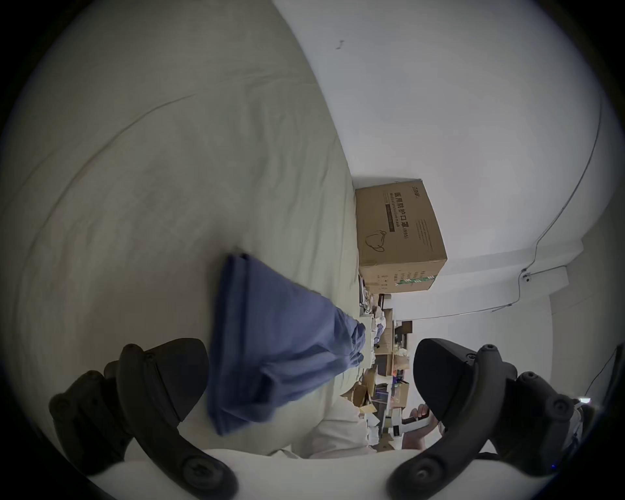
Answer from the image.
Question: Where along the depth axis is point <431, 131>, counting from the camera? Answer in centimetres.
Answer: About 75 cm from the camera.

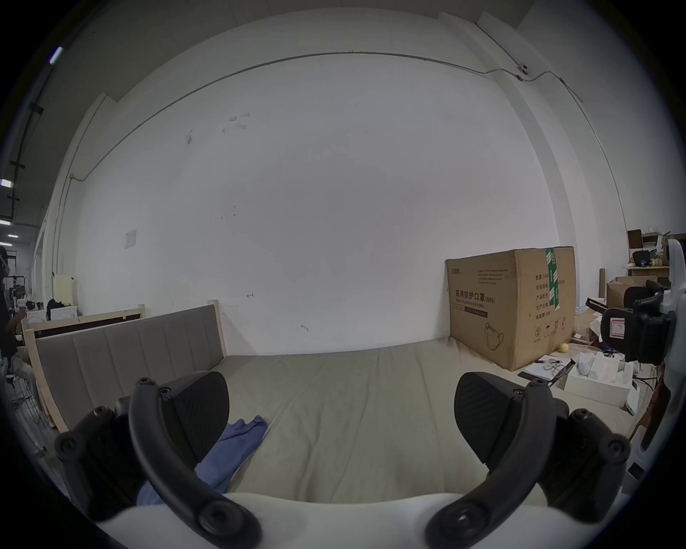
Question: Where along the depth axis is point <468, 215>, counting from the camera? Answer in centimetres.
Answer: About 119 cm from the camera.

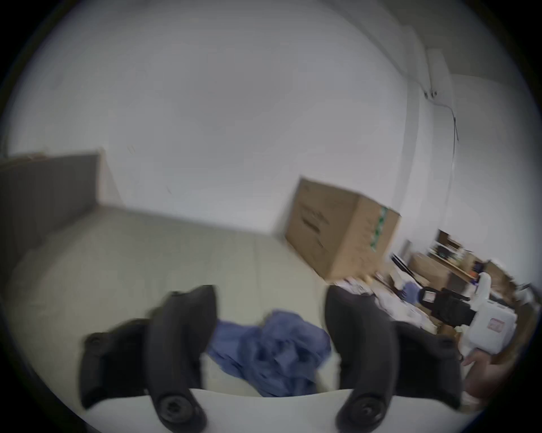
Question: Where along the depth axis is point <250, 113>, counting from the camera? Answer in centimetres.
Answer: About 95 cm from the camera.

